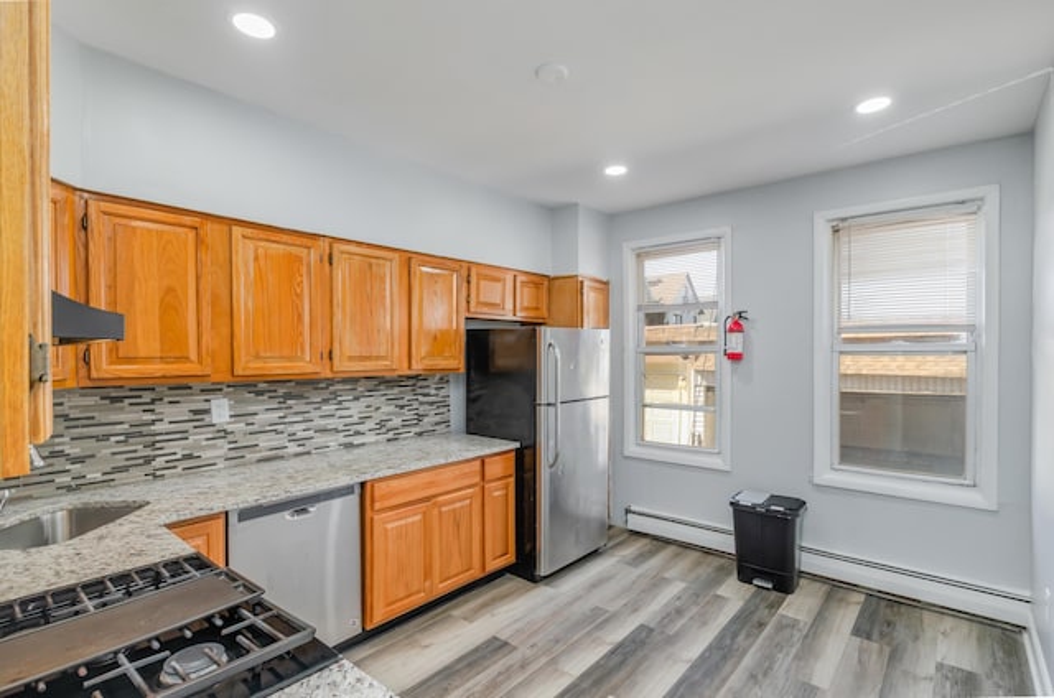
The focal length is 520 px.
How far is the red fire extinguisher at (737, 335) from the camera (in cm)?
379.1
